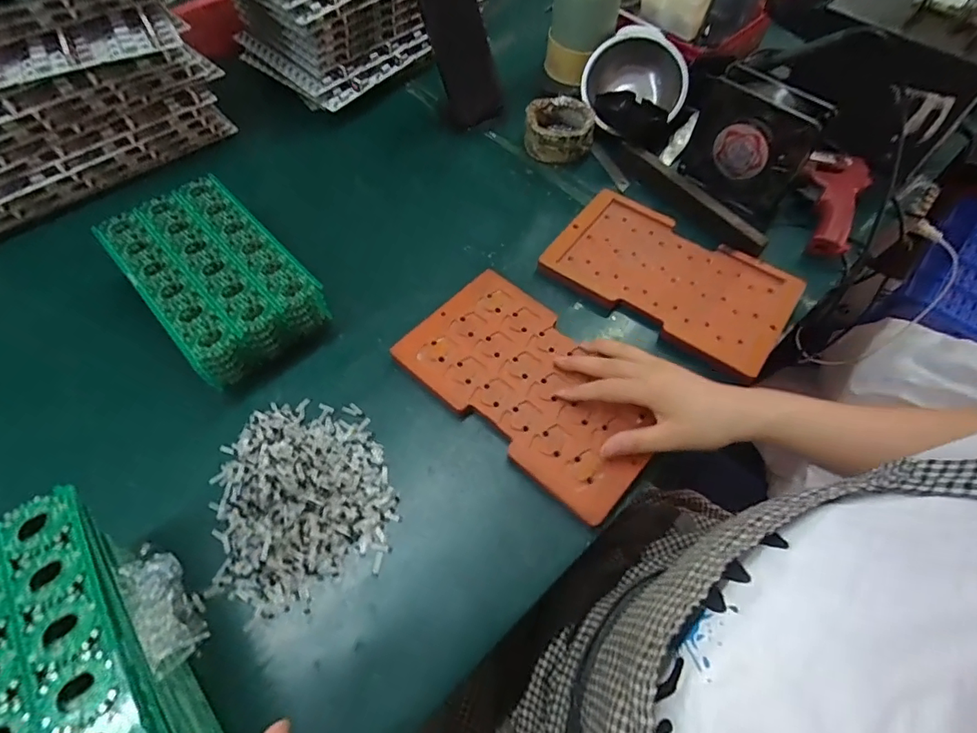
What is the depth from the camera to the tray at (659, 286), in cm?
53.0
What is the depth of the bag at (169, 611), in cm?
31.8
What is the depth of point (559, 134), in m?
0.597
